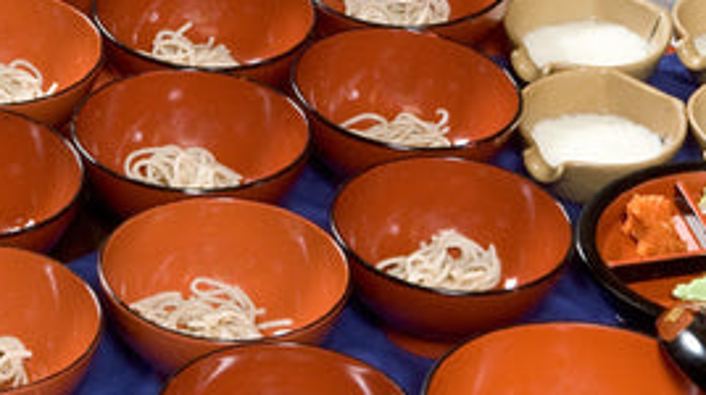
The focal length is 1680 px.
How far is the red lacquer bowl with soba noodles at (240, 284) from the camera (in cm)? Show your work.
Edge pixels: (98, 284), (350, 284)
Actual size ~ 26.6 cm
Apparent size = 350 - 98 = 252 px
Distance from the camera = focal length * actual size / apparent size = 1680 * 26.6 / 252 = 177.3 cm
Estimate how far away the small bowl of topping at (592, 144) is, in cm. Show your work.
Edge pixels: (518, 131), (688, 131)
Actual size ~ 20.6 cm
Apparent size = 688 - 518 = 170 px
Distance from the camera = focal length * actual size / apparent size = 1680 * 20.6 / 170 = 203.6 cm
